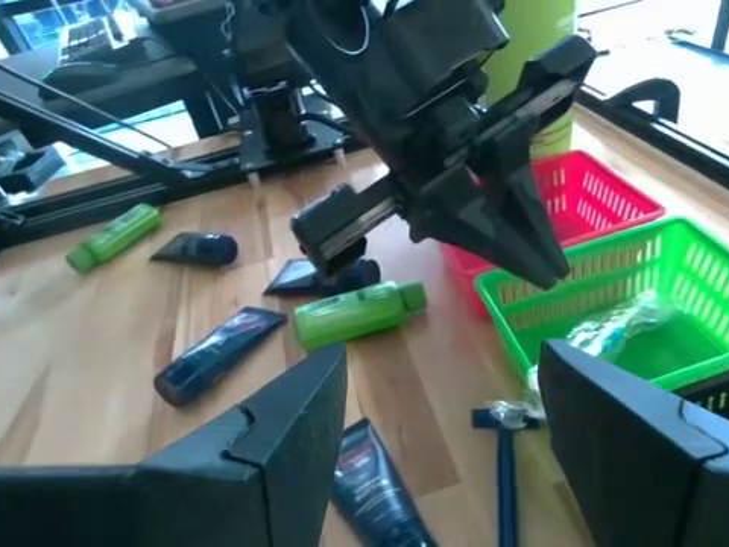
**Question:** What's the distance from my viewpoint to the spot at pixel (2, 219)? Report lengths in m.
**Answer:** 0.58 metres

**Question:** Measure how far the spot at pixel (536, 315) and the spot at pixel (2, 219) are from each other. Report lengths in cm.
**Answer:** 59 centimetres

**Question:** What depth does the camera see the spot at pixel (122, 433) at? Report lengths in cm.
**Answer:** 34 centimetres

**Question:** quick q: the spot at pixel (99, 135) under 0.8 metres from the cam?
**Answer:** yes

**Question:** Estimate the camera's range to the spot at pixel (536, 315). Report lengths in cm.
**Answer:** 32 centimetres

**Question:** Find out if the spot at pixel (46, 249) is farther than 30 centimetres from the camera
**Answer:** yes

